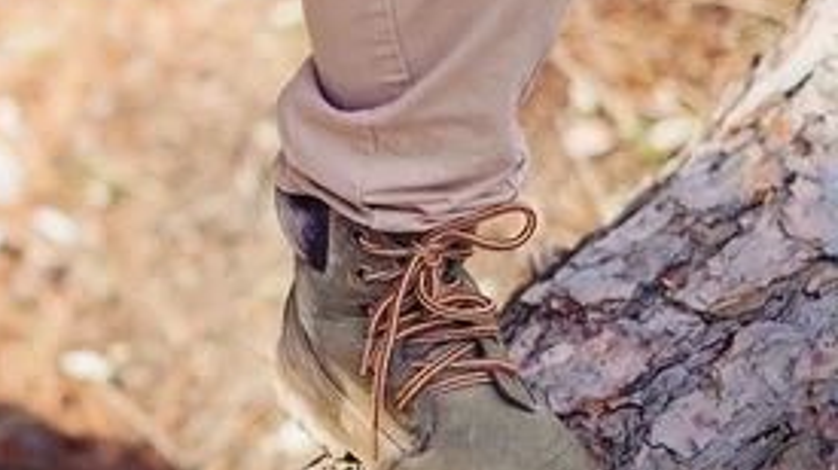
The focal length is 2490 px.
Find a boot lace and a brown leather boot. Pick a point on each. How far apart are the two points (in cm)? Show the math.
Boot lace: at (437, 306), depth ~ 126.6 cm
Brown leather boot: at (449, 428), depth ~ 125.1 cm
Gap in the image plane ~ 6.0 cm
Depth gap = 126.6 - 125.1 = 1.5 cm
Straight-line distance = sqrt(gap in the image plane**2 + depth gap**2) = sqrt(6.0**2 + 1.5**2) = 6.2 cm
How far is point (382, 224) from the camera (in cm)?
123.0
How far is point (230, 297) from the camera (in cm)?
190.0
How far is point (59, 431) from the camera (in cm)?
182.2
